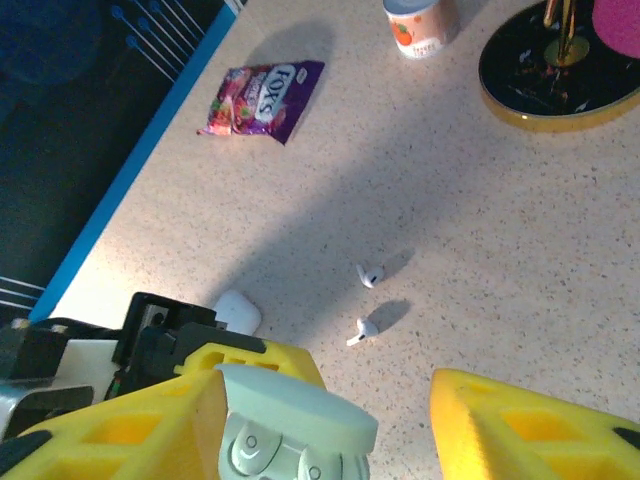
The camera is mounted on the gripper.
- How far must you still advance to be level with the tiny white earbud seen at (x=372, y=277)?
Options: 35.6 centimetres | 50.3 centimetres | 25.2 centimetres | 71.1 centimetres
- 25.2 centimetres
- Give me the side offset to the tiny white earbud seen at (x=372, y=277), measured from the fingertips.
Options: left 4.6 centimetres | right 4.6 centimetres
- right 4.6 centimetres
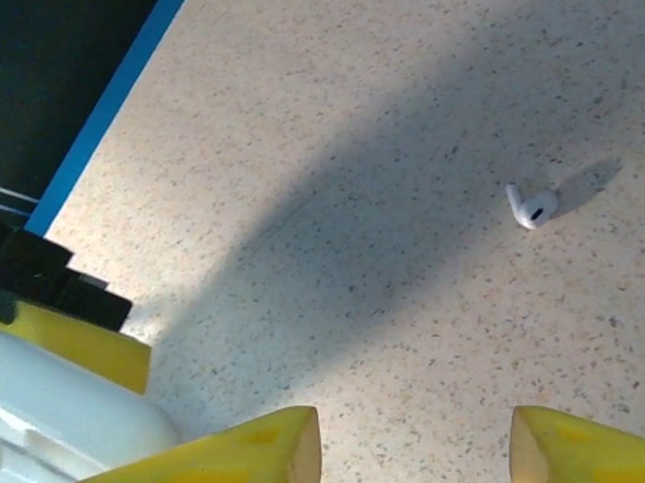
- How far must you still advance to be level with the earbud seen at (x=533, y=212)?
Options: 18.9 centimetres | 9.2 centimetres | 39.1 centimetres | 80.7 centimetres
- 18.9 centimetres
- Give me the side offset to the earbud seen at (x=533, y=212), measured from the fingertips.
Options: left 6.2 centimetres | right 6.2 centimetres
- right 6.2 centimetres
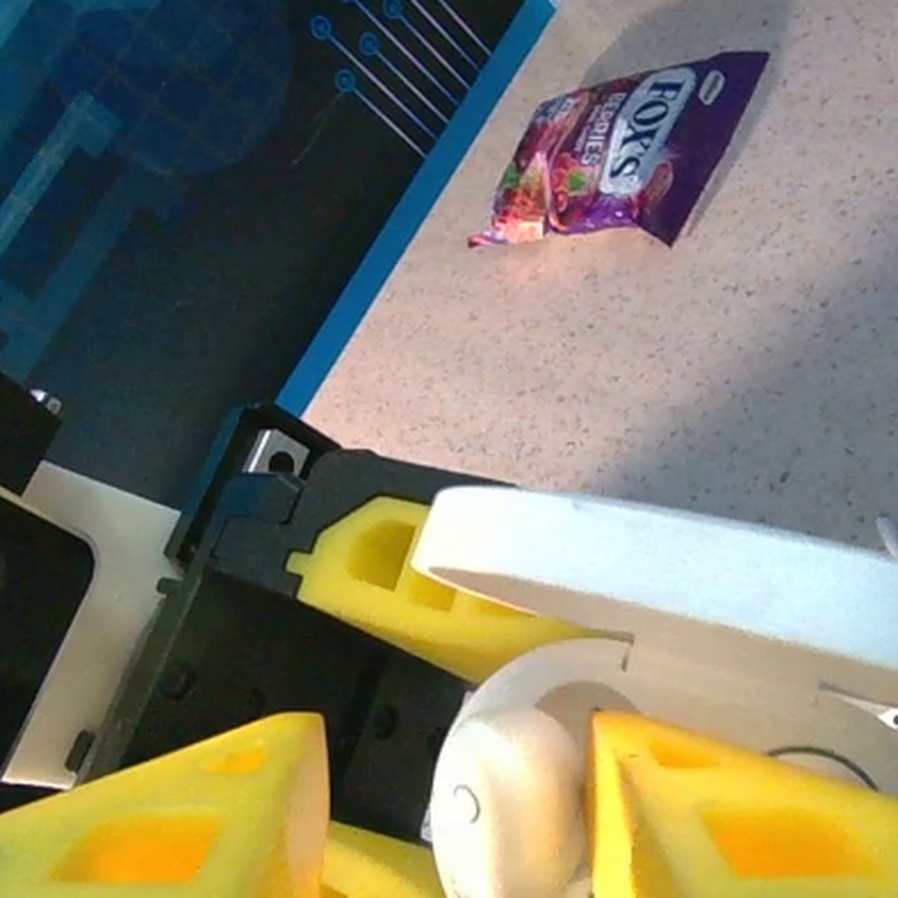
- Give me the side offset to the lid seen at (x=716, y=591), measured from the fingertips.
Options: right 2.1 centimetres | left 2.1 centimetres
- right 2.1 centimetres
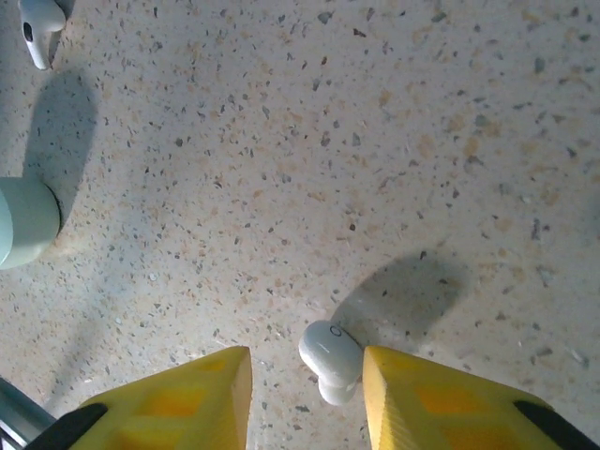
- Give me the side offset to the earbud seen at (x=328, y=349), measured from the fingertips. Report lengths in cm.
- right 0.7 centimetres
